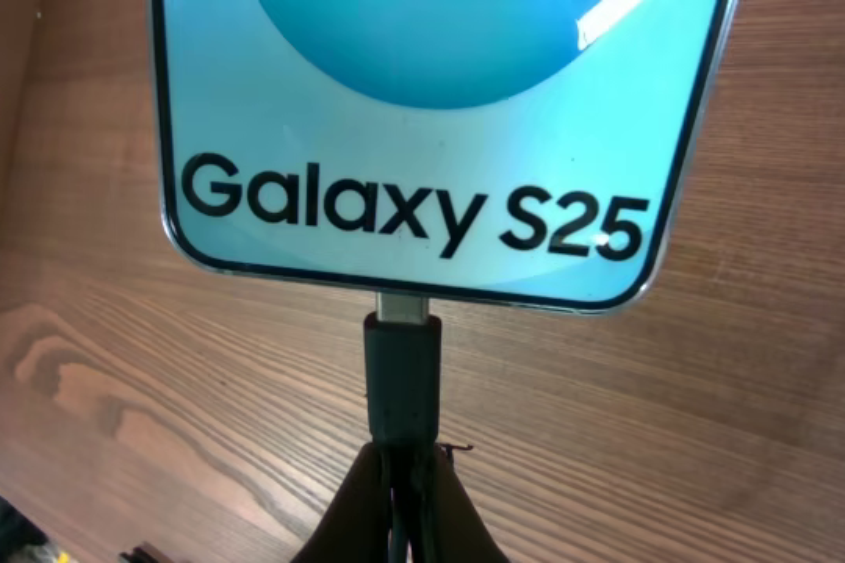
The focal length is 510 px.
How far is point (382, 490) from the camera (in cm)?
7.3
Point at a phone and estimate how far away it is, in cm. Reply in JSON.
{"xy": [427, 147], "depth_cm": 6.6}
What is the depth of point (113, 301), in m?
0.541
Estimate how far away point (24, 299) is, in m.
0.631
